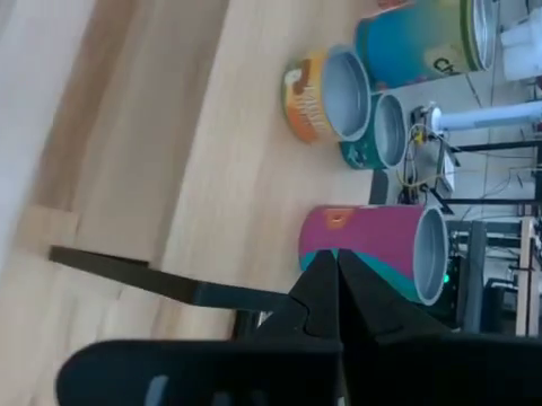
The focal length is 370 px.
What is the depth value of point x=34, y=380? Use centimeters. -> Approx. 27.1cm.
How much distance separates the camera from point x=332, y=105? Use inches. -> Approx. 9.3in.
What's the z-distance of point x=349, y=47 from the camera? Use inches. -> Approx. 9.4in.
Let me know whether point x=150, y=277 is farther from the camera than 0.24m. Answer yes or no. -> No.
